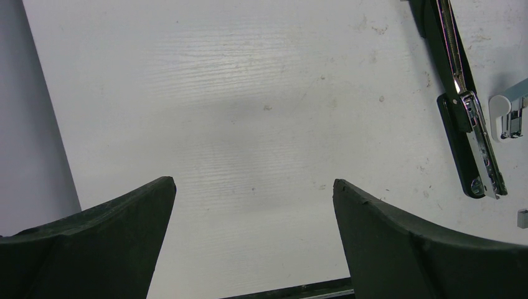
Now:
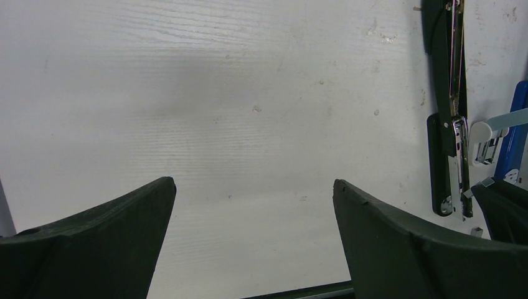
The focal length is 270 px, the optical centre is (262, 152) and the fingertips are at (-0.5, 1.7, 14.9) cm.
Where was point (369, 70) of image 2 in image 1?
[366, 61]
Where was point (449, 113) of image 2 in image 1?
[455, 89]
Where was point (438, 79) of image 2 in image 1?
[438, 59]
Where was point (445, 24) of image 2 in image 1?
[431, 8]
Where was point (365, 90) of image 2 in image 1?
[366, 79]
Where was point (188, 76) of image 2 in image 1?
[207, 87]
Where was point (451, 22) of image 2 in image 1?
[436, 5]
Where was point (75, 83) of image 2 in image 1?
[122, 103]
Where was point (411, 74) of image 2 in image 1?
[411, 59]
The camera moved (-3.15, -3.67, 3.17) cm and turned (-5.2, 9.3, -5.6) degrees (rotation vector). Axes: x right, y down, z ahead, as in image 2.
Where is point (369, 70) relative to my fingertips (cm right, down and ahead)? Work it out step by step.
In image 1: (366, 61)
Lens distortion: small
Corrected for the turn = (366, 61) rotated by (5.2, -9.3, 5.6) degrees = (330, 47)
Parallax in x = 330 - 369 = -39 px
Pixels from centre = 330 - 262 = 68 px
Depth = (focal length · move right - pixels from centre · move ahead) / parallax = (270 · (-3.15) - 68 · 3.17) / (-39) = (-850.5 - 215.56) / (-39) = -1066.06 / (-39) = 27.3 cm
Right of the camera = (x - centre x) · depth / focal length = (369 - 262) · 27.3 / 270 = 10.8 cm
Down from the camera = (y - centre y) · depth / focal length = (70 - 152) · 27.3 / 270 = -8.3 cm
From the fingertips = (right, down, depth) - fingertips = (10.8, -8.3, 27.3) - (-0.5, 1.7, 14.9) = (11.3, -10.0, 12.4) cm
Between the fingers? no
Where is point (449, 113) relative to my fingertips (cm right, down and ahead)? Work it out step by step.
In image 1: (455, 89)
Lens distortion: small
Corrected for the turn = (455, 89) rotated by (5.2, -9.3, 5.6) degrees = (404, 86)
Parallax in x = 404 - 449 = -45 px
Pixels from centre = 404 - 262 = 142 px
Depth = (focal length · move right - pixels from centre · move ahead) / parallax = (270 · (-3.15) - 142 · 3.17) / (-45) = (-850.5 - 450.14) / (-45) = -1300.64 / (-45) = 28.9 cm
Right of the camera ≈ 20.2 cm
Down from the camera ≈ -4.3 cm
From the fingertips = (right, down, depth) - fingertips = (20.2, -4.3, 28.9) - (-0.5, 1.7, 14.9) = (20.7, -6.0, 14.0) cm
Between the fingers? no
